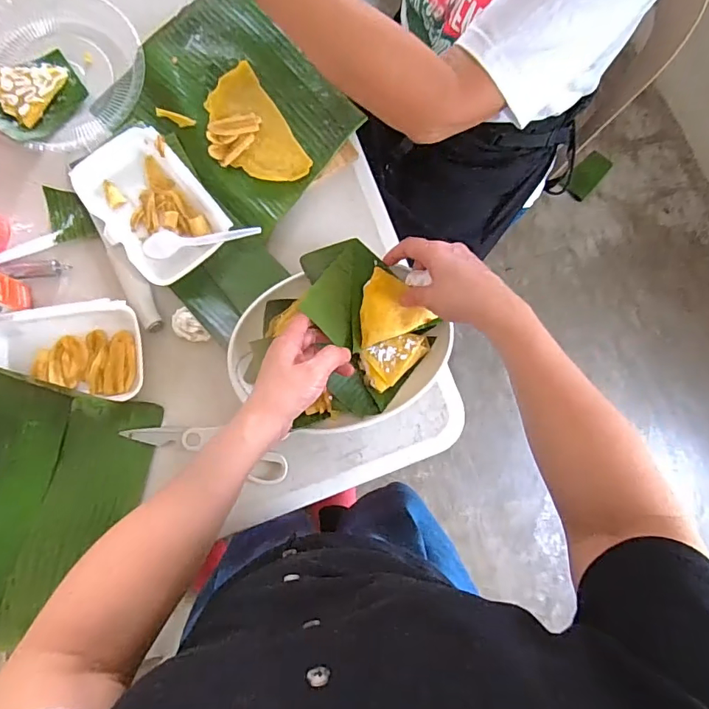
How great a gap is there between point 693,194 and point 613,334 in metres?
0.50

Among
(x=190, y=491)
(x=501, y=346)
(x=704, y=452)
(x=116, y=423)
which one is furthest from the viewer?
(x=704, y=452)

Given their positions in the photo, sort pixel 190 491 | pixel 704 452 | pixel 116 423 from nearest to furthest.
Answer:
1. pixel 190 491
2. pixel 116 423
3. pixel 704 452

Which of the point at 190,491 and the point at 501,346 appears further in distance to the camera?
the point at 501,346

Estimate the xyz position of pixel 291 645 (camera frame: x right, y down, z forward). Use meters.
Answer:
(-0.035, 0.162, 0.267)

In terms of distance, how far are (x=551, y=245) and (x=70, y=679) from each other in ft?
4.63

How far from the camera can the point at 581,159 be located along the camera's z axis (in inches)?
55.70

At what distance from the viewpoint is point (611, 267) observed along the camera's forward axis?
4.525 ft

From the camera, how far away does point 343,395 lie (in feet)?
1.75

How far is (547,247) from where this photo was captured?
4.516ft

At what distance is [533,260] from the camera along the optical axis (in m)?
1.36

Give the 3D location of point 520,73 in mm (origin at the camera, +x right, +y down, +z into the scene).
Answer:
(160, -271, 463)

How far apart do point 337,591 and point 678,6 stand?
864 millimetres

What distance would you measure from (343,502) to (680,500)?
0.95m

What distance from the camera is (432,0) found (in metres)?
0.60

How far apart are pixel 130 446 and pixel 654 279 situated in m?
1.44

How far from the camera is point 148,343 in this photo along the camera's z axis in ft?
1.81

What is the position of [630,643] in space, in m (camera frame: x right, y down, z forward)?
(0.143, 0.149, 0.249)

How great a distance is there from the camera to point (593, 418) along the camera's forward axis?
14.02 inches

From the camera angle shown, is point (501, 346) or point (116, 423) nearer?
point (501, 346)

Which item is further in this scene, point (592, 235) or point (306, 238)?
point (592, 235)

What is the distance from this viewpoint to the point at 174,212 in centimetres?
57.3

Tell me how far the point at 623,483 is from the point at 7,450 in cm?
59.9
